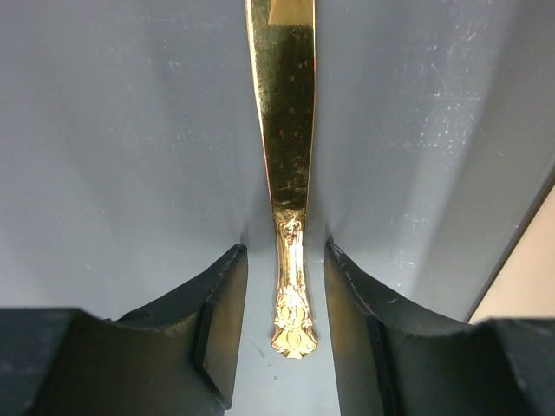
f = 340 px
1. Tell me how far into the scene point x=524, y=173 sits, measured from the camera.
12.0cm
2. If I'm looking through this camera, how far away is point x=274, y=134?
11.5cm
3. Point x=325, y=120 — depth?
11.4cm
